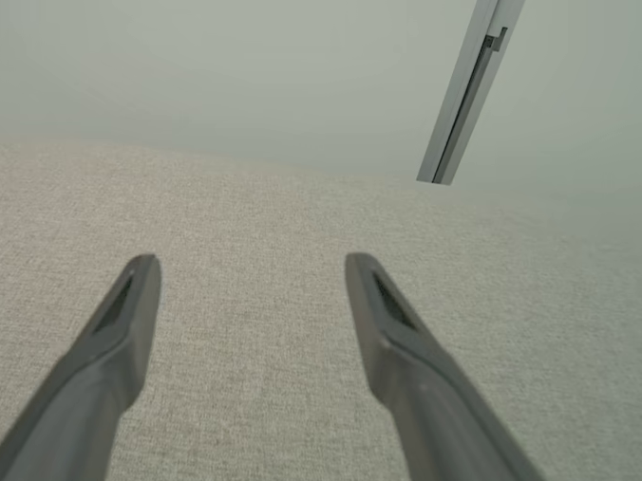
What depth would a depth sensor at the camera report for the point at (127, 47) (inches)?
roughly 24.6 in

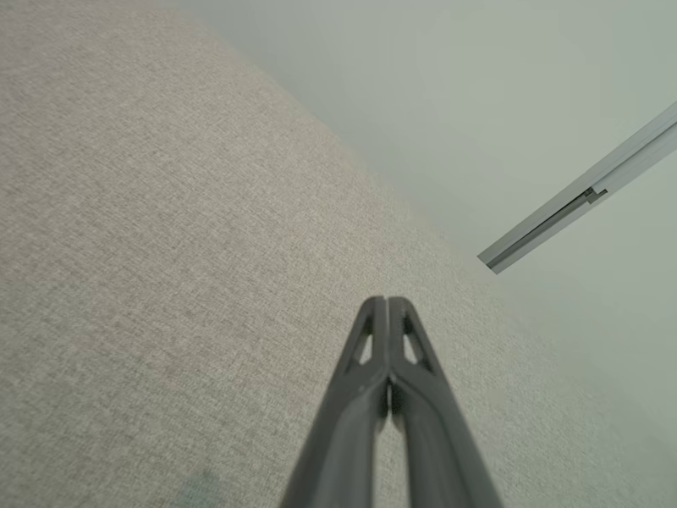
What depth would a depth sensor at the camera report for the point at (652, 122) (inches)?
roughly 22.7 in

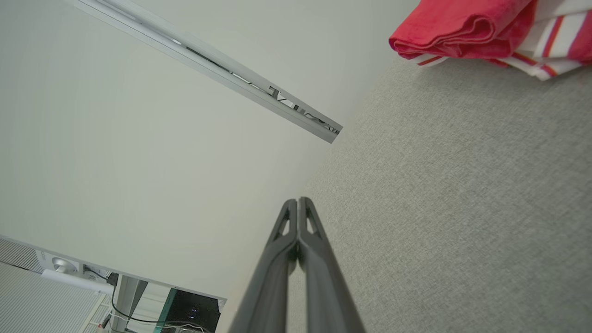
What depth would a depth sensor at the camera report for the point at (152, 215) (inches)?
roughly 32.9 in

